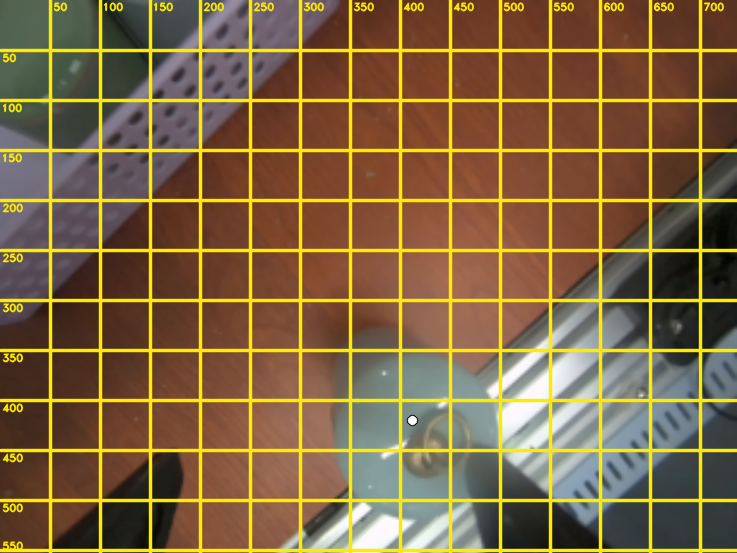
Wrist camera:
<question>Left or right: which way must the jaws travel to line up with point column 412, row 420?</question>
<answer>right</answer>
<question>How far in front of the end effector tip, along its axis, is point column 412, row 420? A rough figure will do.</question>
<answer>4 cm</answer>
